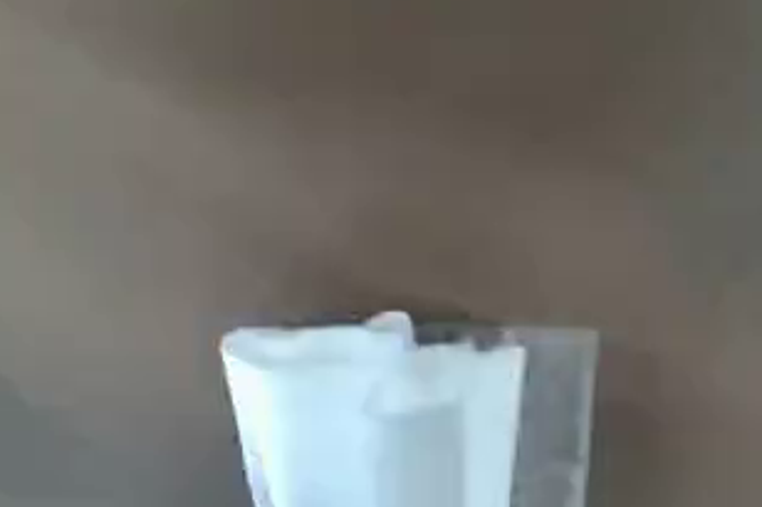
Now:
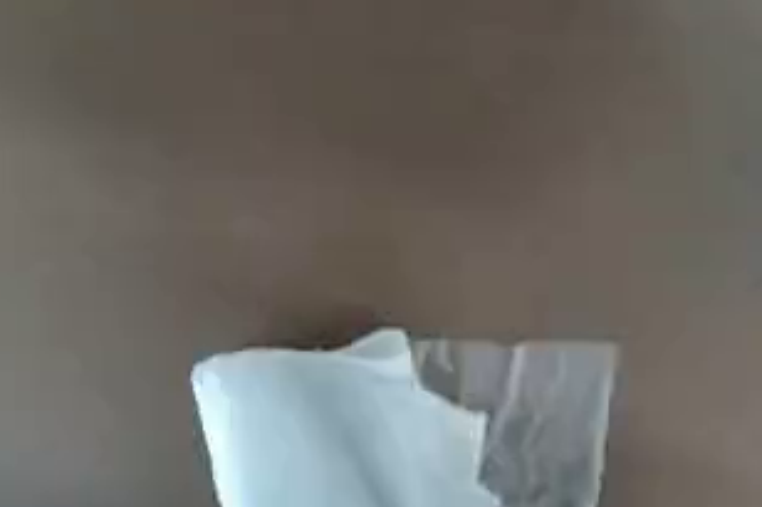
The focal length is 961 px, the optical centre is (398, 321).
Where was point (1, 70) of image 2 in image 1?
[58, 85]
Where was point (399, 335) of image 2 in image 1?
[404, 318]
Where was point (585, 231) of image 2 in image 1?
[564, 224]
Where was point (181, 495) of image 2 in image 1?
[216, 457]
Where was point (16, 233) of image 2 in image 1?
[72, 224]
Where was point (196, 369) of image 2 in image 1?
[226, 340]
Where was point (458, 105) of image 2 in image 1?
[447, 112]
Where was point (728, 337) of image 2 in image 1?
[701, 323]
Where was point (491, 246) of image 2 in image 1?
[480, 237]
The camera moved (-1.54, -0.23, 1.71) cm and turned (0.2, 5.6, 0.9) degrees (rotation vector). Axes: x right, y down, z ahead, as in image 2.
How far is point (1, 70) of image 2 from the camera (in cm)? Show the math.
In image 1: (58, 85)
Lens distortion: small
With the camera's turn undone = (58, 85) rotated by (-0.2, -5.6, -0.9) degrees = (-55, 85)
Shift in x = -55 − 1 = -56 px
Pixels from centre = -55 − 398 = -453 px
Depth = (focal length × move right − pixels from centre × move ahead) ÷ shift = (961 × (-1.54) − (-453) × 1.71) ÷ (-56) = (-1479.94 − (-774.63)) ÷ (-56) = -705.31 ÷ (-56) = 12.6 cm
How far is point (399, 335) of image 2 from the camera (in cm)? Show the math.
In image 1: (404, 318)
Lens distortion: small
With the camera's turn undone = (404, 318) rotated by (-0.2, -5.6, -0.9) degrees = (310, 322)
Shift in x = 310 − 399 = -89 px
Pixels from centre = 310 − 398 = -88 px
Depth = (focal length × move right − pixels from centre × move ahead) ÷ shift = (961 × (-1.54) − (-88) × 1.71) ÷ (-89) = (-1479.94 − (-150.48)) ÷ (-89) = -1329.46 ÷ (-89) = 14.9 cm
